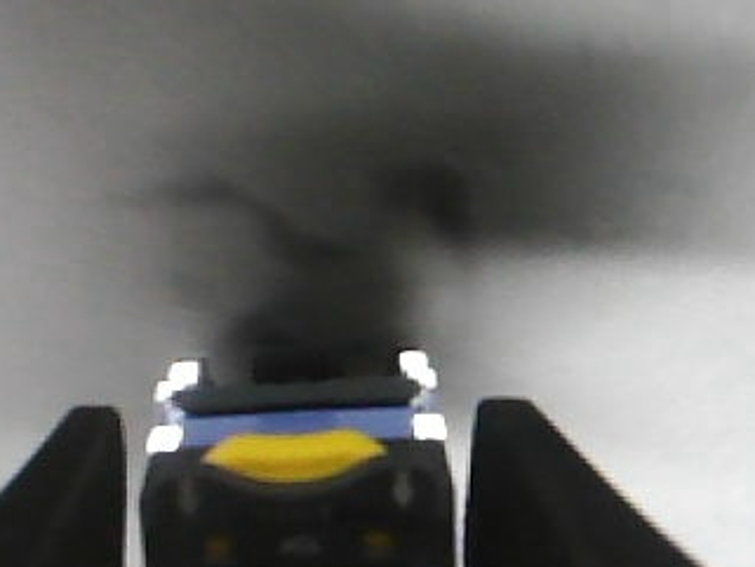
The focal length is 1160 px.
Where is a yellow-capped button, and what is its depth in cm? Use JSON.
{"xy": [297, 457], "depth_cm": 10.8}
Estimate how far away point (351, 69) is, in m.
0.149
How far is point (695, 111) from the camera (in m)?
0.150
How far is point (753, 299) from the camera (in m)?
0.155
